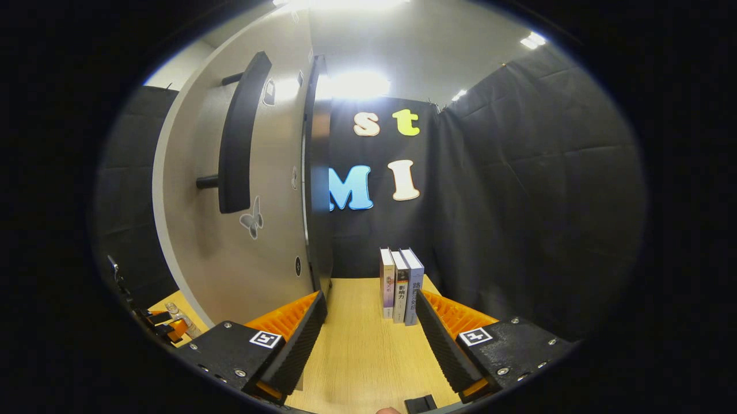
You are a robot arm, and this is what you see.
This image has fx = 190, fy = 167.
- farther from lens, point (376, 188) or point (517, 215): Point (376, 188).
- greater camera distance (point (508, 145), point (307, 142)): Point (508, 145).
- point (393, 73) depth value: 180.9 centimeters.
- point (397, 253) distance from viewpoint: 55.3 centimeters.
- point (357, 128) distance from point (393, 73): 167.6 centimeters.
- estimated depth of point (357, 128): 114.6 centimeters.
